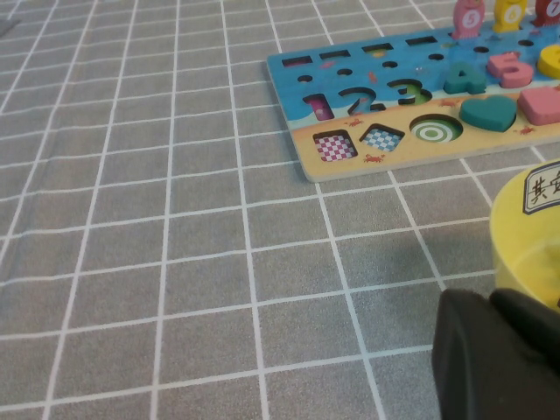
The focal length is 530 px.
Operator: For this image, determine the depth of the yellow bowl seen at 516,237.
Robot: Approx. 26.8 cm.
Operator: Is pixel 21,18 farther from the camera than pixel 494,395?
Robot: Yes.
Operator: Now find how far pixel 323,174 is from the yellow bowl seen at 516,237.
Robot: Approx. 12.1 cm.
Operator: Say the depth of pixel 263,268.
Robot: Approx. 28.9 cm.
Operator: Give the depth of pixel 504,94 relative to the camera.
Robot: Approx. 39.0 cm.
